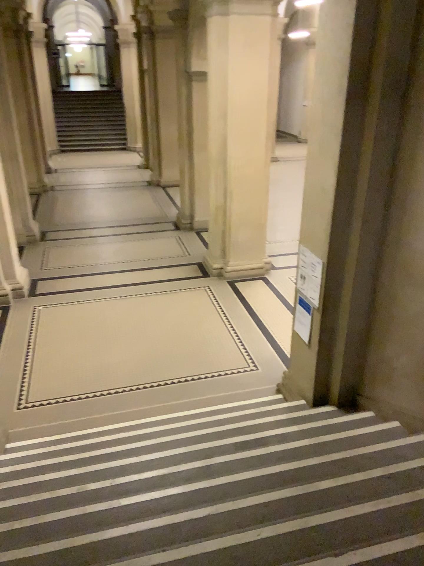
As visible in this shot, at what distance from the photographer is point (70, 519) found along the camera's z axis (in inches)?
104

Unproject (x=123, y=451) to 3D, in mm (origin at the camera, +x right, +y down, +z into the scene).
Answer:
(-693, 1379, 3693)

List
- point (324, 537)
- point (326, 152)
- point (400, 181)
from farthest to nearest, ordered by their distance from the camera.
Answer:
point (326, 152)
point (400, 181)
point (324, 537)

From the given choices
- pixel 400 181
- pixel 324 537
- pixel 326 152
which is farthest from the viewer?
pixel 326 152

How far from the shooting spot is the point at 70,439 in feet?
13.5

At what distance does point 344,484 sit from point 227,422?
1611mm

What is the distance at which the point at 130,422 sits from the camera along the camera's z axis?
4.50 m

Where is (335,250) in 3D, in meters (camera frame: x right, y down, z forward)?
(1.01, -0.22, 3.78)

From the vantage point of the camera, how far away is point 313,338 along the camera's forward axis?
4.18 meters

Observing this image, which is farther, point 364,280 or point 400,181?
point 364,280

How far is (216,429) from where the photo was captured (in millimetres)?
3984

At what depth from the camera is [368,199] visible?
350cm

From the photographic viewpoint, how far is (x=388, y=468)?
281 centimetres

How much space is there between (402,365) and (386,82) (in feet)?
6.56

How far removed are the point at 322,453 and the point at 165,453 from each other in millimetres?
1161

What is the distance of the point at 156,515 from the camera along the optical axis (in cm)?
254

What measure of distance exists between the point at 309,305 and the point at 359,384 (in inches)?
32.3

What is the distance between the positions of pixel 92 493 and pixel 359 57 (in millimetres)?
3389

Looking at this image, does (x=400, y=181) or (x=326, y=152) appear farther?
(x=326, y=152)

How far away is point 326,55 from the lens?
3418 mm

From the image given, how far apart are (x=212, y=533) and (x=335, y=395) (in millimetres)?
2232

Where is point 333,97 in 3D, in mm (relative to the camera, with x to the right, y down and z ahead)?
(915, -1340, 3484)
